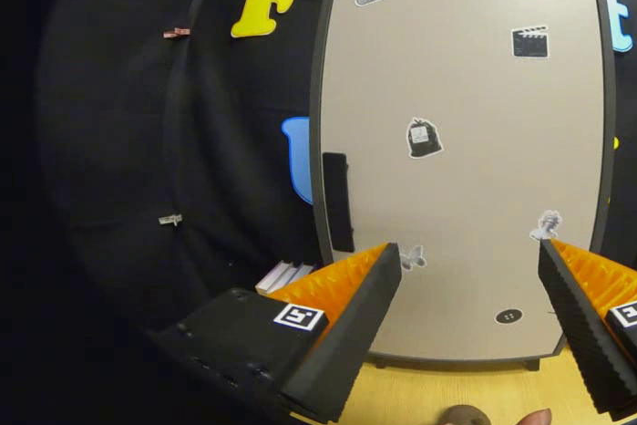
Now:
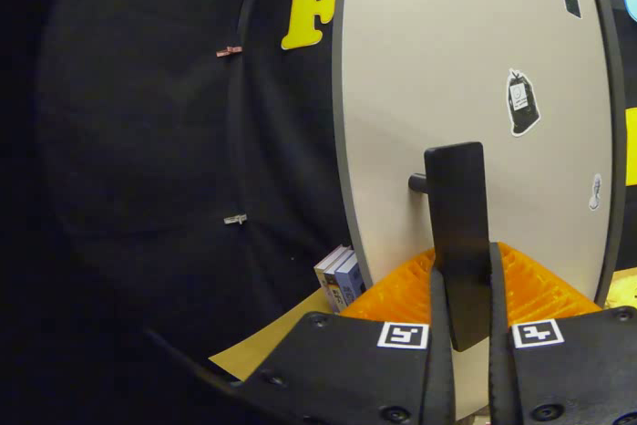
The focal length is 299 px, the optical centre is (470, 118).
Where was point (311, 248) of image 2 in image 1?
[248, 256]
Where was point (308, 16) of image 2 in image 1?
[264, 3]
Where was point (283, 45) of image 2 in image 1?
[233, 32]
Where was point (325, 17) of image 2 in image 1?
[282, 7]
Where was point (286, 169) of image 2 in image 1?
[227, 164]
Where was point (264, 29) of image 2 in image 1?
[216, 13]
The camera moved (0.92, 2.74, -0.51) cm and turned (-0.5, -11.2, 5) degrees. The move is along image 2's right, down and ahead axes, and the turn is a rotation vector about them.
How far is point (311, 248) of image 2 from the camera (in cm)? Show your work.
Same point in image 1: (248, 256)
Lens distortion: too large to triangulate
Depth by eye ≈ 79.0 cm
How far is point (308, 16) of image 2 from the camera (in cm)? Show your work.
Same point in image 1: (264, 3)
Lens distortion: too large to triangulate
Depth by eye ≈ 84.7 cm
